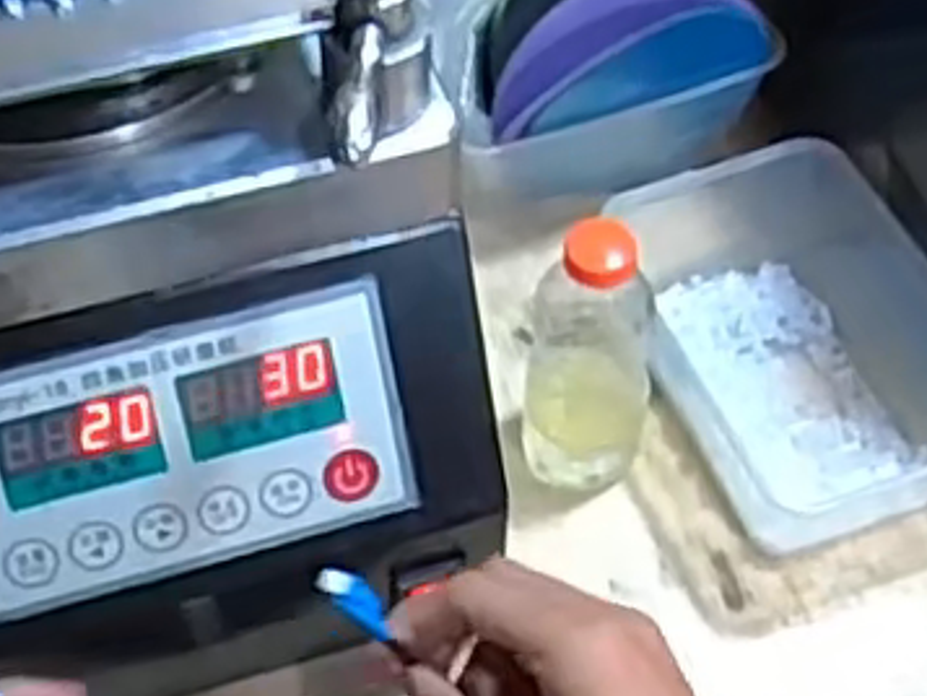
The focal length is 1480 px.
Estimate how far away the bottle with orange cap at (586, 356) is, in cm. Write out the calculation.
Opposite edges: (601, 215), (579, 497)
Physical span ≈ 11.5 cm
Apparent span = √((601 - 579)² + (497 - 215)²) = 283 px
Distance = focal length × physical span / apparent span = 1480 × 11.5 / 283 = 60.1 cm
